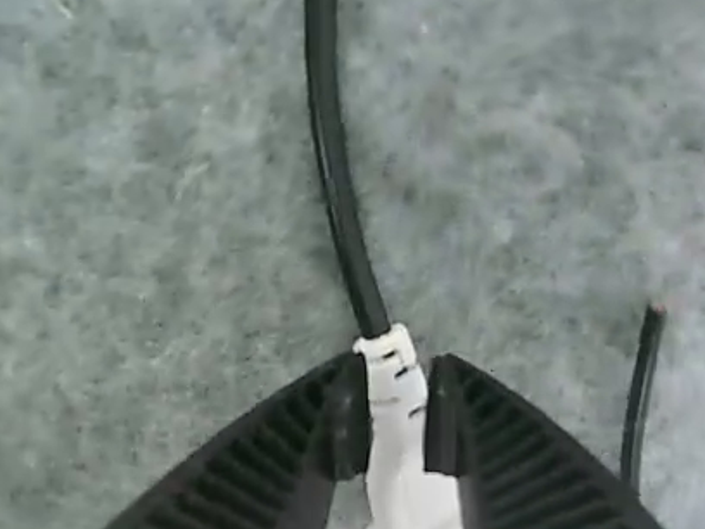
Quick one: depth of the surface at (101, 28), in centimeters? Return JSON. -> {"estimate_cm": 11.6}
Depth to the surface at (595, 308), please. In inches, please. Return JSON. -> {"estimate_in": 6.1}
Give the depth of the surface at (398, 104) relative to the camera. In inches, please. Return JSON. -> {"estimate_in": 5.2}
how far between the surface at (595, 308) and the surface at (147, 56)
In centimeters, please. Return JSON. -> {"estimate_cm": 9.6}
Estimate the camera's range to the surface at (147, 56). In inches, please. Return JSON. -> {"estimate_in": 4.7}
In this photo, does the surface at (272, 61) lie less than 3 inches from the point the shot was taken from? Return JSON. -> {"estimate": false}
